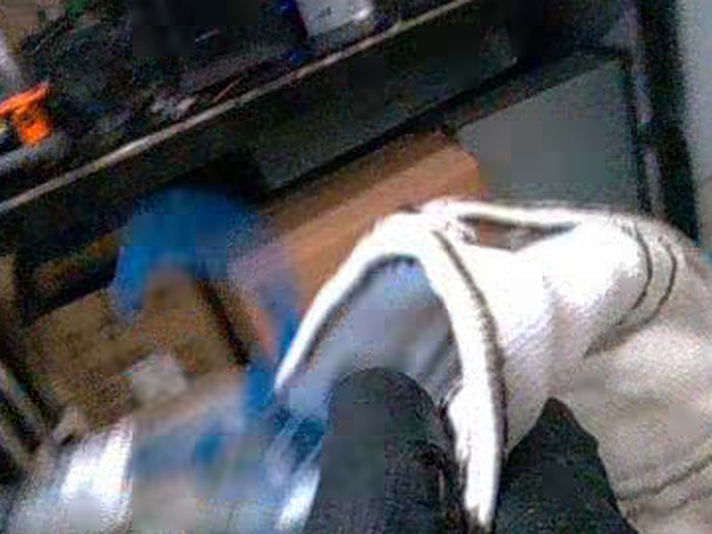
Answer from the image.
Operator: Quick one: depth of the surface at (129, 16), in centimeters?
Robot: 104.1 cm
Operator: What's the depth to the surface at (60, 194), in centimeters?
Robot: 103.0 cm
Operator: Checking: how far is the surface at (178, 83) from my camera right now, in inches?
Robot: 42.8 in
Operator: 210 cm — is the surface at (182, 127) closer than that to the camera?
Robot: yes
